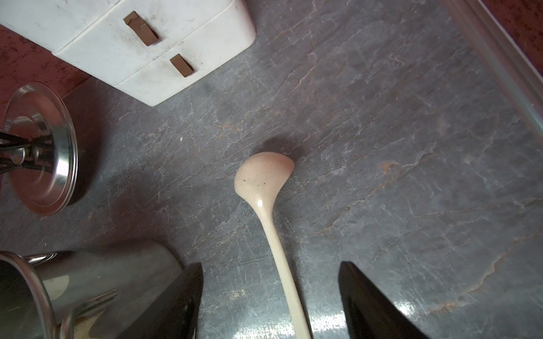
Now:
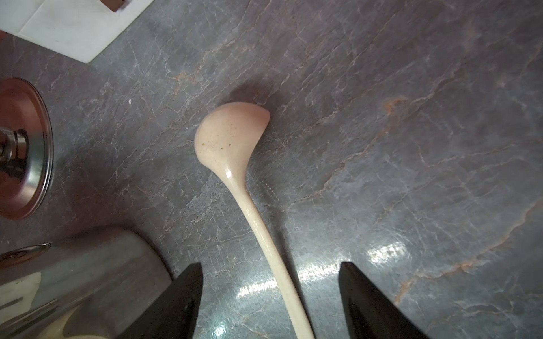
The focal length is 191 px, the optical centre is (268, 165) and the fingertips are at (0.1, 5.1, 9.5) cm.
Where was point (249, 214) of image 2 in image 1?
[272, 239]
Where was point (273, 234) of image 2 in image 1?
[288, 260]
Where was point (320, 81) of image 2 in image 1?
[333, 143]
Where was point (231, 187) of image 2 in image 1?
[261, 216]
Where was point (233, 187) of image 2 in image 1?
[262, 216]
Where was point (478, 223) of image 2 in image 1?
[457, 268]
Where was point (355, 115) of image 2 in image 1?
[359, 171]
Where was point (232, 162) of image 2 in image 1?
[264, 196]
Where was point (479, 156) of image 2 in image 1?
[454, 213]
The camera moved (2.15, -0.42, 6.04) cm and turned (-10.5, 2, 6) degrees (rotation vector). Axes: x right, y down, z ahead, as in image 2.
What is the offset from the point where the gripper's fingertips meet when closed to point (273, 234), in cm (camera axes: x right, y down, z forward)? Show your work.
Match in image 1: (288, 260)
Lens distortion: small, but non-square pixels can throw off triangulation
Depth by eye ≈ 22.2 cm
Right of the camera ≈ 0.7 cm
Down from the camera ≈ 7.5 cm
From the fingertips = (right, down, depth) - fingertips = (0.7, 7.5, 22.2) - (0.1, 5.1, 9.5) = (0.6, 2.4, 12.7) cm
Between the fingers? no
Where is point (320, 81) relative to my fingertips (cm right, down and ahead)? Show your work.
Match in image 1: (333, 143)
Lens distortion: small, but non-square pixels can throw off triangulation
Depth by eye ≈ 20.4 cm
Right of the camera ≈ 5.6 cm
Down from the camera ≈ -8.4 cm
From the fingertips = (right, down, depth) - fingertips = (5.6, -8.4, 20.4) - (0.1, 5.1, 9.5) = (5.5, -13.5, 10.9) cm
Between the fingers? no
